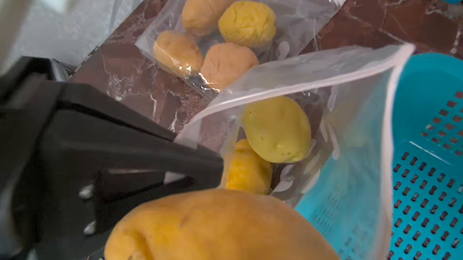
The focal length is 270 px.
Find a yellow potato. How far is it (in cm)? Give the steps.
Location: (276, 122)
Edges: (247, 139), (309, 123)
Size in the image = √((309 − 247)² + (139 − 123)²) = 64 px
Physical size ≈ 6.4 cm
Distance from the camera = focal length × physical size / size in the image = 270 × 6.4 / 64 = 27.0 cm
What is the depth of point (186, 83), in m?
0.43
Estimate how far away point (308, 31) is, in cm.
36.3
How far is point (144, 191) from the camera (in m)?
0.14
